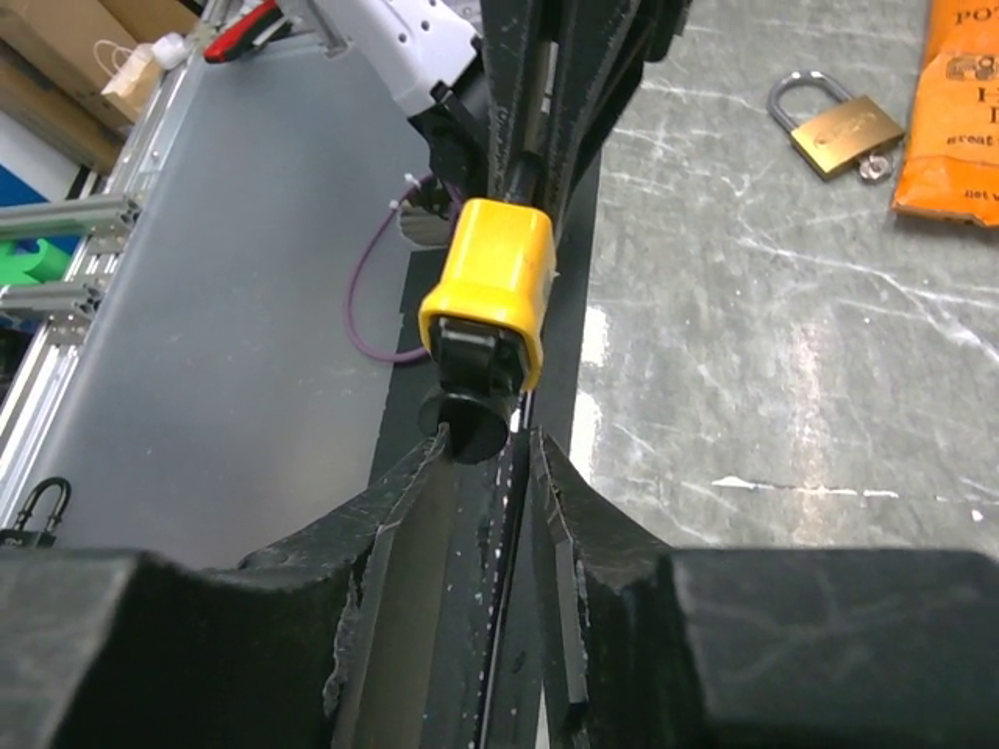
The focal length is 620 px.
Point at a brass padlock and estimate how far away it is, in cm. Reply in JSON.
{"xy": [851, 133], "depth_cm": 48.2}
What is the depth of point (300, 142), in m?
0.690
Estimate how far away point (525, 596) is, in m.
0.425
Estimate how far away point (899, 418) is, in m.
0.400
